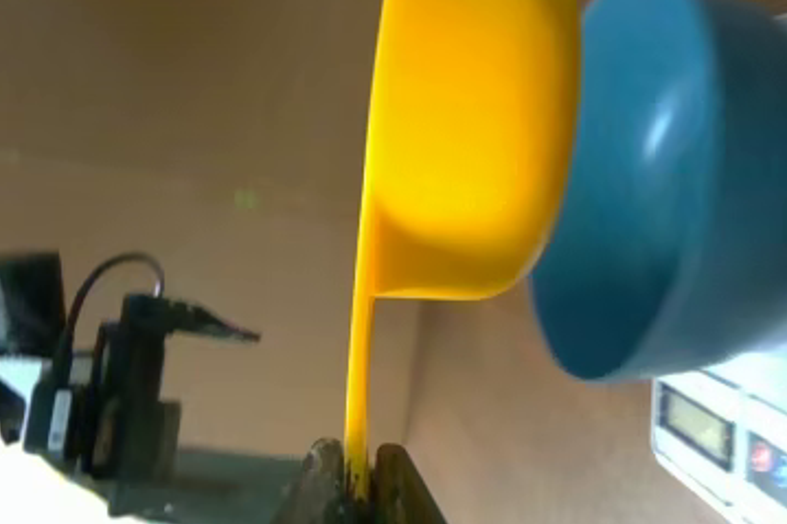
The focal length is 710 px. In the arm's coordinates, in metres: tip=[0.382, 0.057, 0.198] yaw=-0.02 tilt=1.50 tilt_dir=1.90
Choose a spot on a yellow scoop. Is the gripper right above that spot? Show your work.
Yellow scoop: pixel (474, 95)
Spot straight below the gripper: right of the picture
Gap right in the picture ~ 0.030 m, ignoring height (the point only appears left of the landing spot because of the viewpoint)
Gap up in the picture ~ 0.048 m
Picture right, in the arm's axes = (cos(yaw), sin(yaw)) = (cos(-0.02), sin(-0.02)) = (1.000, -0.020)
Picture up, in the arm's axes = (-sin(yaw), cos(yaw)) = (0.020, 1.000)
Move = gap right * picture right + gap up * picture up = 0.030 * (1.000, -0.020) + 0.048 * (0.020, 1.000) = (0.031, 0.047) m
Goal = tip + move = (0.382, 0.057) + (0.031, 0.047) = (0.413, 0.104) m
Length of the move = sqrt(0.031**2 + 0.047**2) = 0.056 m
Lined up (within 0.02 m)? 0.056 >= 0.02, so no
